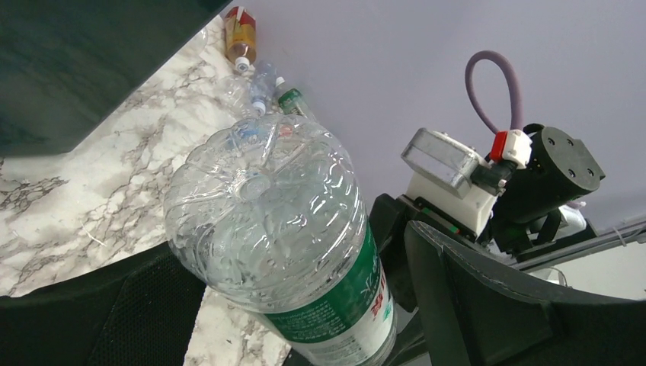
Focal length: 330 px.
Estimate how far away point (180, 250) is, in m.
0.098
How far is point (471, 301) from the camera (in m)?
0.086
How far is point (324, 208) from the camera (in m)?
0.099
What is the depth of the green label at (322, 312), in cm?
12.5
